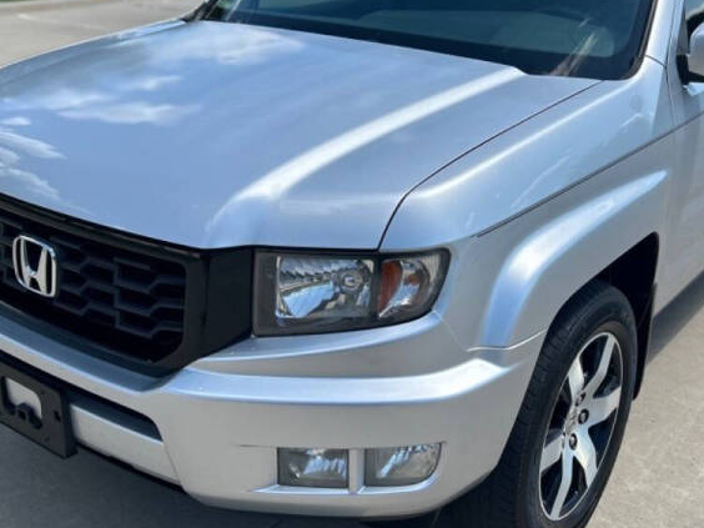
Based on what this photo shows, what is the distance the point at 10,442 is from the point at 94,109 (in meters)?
1.30

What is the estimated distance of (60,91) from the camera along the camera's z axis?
2904 millimetres

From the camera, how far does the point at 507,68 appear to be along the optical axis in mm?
2992

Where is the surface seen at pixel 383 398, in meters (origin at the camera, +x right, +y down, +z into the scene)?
(0.07, 0.29, 2.24)

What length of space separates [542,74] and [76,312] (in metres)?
1.44

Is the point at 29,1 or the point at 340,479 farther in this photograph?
the point at 29,1

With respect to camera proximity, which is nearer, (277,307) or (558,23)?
(277,307)

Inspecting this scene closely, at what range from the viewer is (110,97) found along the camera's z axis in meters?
2.80

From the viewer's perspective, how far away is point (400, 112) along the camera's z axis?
104 inches

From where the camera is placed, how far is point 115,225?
2325 millimetres

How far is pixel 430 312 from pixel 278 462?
47 cm

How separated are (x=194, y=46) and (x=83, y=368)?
127 cm

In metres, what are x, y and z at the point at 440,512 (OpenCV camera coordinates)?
(0.21, 0.60, 2.57)

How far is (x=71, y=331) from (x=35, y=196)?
34 centimetres

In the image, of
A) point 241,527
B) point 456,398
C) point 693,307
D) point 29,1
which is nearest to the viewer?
point 456,398

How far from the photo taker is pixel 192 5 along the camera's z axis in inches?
523

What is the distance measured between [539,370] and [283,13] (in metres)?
1.75

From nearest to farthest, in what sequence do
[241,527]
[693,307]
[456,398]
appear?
[456,398]
[241,527]
[693,307]

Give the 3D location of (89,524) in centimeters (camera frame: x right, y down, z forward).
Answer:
(-75, 75, 308)

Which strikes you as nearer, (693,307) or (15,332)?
(15,332)

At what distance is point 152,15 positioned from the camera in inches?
498

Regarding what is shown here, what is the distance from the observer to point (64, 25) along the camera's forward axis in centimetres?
1156

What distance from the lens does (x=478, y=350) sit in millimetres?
2339
